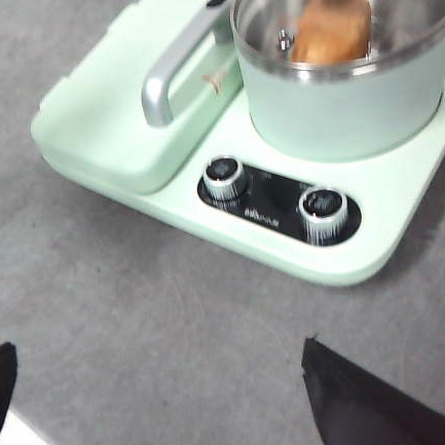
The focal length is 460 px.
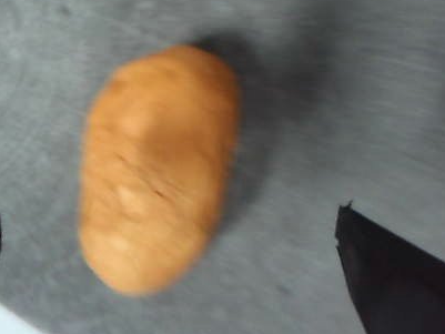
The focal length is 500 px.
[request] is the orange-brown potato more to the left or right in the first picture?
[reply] right
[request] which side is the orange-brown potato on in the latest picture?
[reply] left
